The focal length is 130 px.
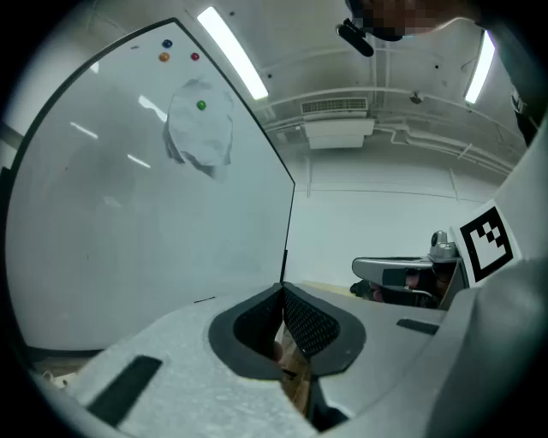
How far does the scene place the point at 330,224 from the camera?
5.847 feet

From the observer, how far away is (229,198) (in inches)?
17.98

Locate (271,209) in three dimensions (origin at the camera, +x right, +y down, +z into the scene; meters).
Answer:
(-0.038, -0.065, 0.750)

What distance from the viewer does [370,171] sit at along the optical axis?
1.743 m

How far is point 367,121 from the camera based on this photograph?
1.271 meters

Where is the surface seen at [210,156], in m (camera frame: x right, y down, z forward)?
(-0.197, -0.186, 0.333)

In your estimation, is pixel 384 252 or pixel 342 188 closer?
pixel 384 252

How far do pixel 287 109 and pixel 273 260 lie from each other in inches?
86.20

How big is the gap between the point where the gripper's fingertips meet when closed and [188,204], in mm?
339

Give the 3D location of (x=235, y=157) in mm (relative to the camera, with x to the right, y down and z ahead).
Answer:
(-163, -240, 456)

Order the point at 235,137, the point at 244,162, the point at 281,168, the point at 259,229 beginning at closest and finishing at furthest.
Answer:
the point at 235,137 < the point at 244,162 < the point at 259,229 < the point at 281,168

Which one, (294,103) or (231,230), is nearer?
(231,230)

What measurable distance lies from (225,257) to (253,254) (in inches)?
7.40

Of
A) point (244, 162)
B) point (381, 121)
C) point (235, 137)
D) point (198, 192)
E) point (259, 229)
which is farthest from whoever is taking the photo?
point (381, 121)

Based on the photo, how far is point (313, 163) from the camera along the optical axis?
7.053 feet

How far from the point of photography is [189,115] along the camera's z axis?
0.849ft

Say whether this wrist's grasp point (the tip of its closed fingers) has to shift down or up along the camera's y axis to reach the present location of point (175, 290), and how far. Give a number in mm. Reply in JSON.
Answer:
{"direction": "down", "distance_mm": 139}

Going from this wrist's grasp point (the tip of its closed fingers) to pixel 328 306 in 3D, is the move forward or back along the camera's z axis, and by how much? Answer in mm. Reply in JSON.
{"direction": "back", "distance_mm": 44}

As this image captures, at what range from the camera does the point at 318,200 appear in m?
1.943

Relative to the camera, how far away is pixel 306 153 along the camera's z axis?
2.174 meters

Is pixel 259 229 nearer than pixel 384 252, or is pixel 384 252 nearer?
pixel 259 229

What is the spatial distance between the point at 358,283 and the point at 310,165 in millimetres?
1961

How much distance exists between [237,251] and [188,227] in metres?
0.236

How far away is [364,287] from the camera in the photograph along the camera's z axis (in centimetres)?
113.9

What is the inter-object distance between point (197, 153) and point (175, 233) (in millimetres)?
225

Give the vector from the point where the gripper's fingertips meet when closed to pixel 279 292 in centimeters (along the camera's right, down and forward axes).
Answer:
(-0.6, 0.6, -1.0)

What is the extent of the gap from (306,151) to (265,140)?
1.871 meters
